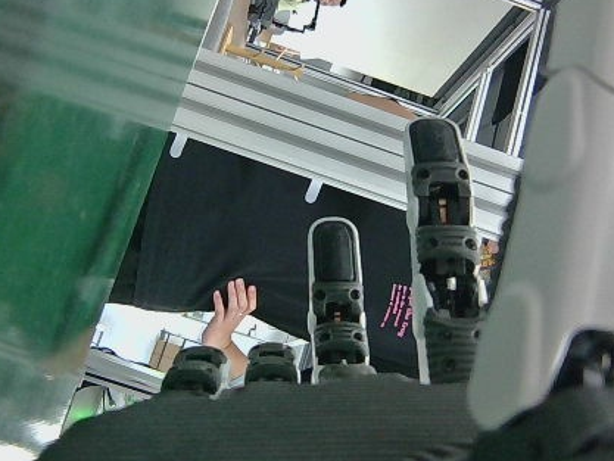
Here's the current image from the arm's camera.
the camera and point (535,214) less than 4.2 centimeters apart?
no
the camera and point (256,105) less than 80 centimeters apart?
yes
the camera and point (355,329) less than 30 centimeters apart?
yes
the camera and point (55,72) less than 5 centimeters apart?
no
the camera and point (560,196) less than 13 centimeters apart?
yes
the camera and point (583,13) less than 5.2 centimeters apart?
no
